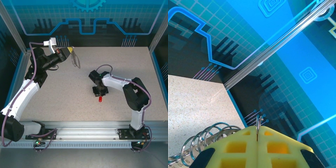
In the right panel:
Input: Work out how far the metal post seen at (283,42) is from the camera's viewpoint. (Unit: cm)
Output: It's 80.3 centimetres away.
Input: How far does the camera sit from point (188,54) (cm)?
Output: Close to 57.6 centimetres.
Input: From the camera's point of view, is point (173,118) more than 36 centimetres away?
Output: yes
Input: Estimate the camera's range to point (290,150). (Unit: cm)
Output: I'd say 6.3 centimetres.
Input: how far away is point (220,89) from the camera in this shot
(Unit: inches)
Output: 34.4 inches from the camera.
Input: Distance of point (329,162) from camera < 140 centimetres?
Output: yes
